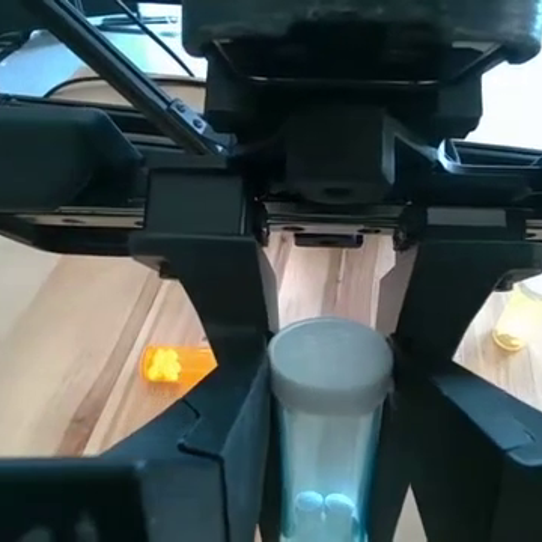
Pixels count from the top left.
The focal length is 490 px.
fingers to the white cap seen at (330, 354) how far 0.01m
